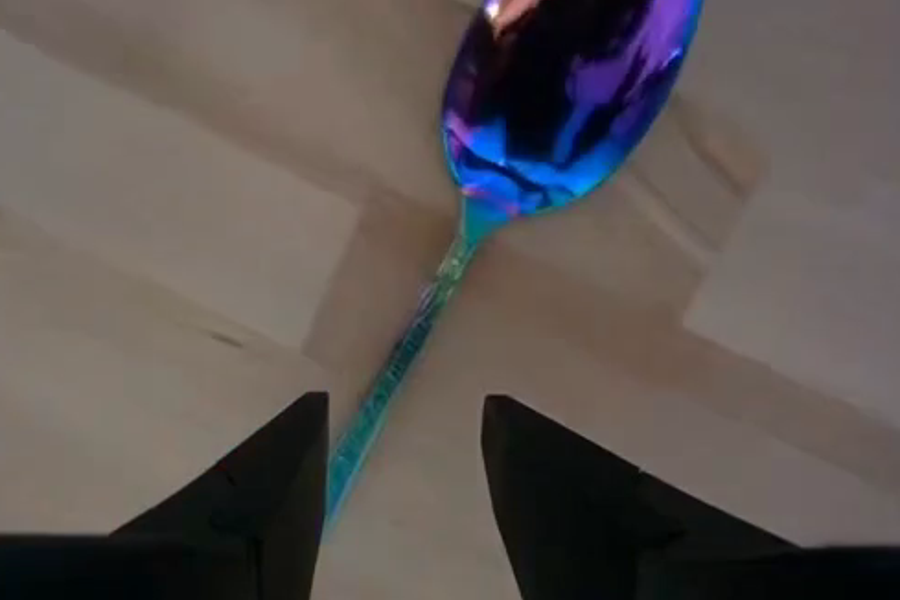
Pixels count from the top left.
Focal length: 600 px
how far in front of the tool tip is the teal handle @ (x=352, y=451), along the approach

3.4cm

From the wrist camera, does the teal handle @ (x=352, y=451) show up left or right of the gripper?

Left

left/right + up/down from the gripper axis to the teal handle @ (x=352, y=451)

Left: 1.3cm and down: 2.7cm

